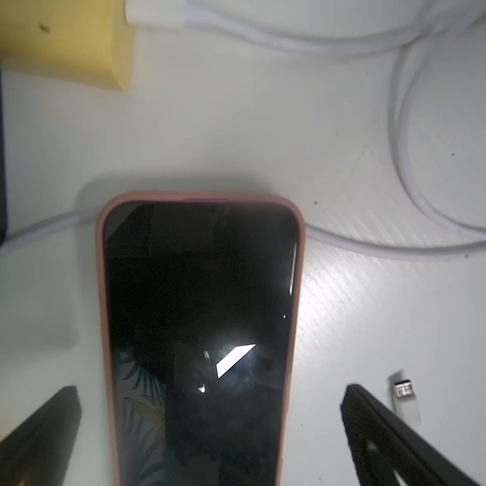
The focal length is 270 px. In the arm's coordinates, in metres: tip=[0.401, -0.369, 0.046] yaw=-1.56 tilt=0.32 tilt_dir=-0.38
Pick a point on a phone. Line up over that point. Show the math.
Phone: at (201, 257)
Going straight down, the gripper lands at: (206, 373)
Error right in the image ~ -0.003 m
Error up in the image ~ 0.044 m
Image right, in the arm's axes = (cos(yaw), sin(yaw)) = (cos(-1.56), sin(-1.56)) = (0.011, -1.000)
Image up, in the arm's axes = (-sin(yaw), cos(yaw)) = (1.000, 0.011)
Move = error right * image right + error up * image up = -0.003 * (0.011, -1.000) + 0.044 * (1.000, 0.011) = (0.044, 0.003) m
Target = tip + move = (0.401, -0.369) + (0.044, 0.003) = (0.445, -0.366) m
Distance to move = sqrt(0.044**2 + 0.003**2) = 0.044 m
Lined up before the move (within 0.02 m)? 0.044 >= 0.02, so no
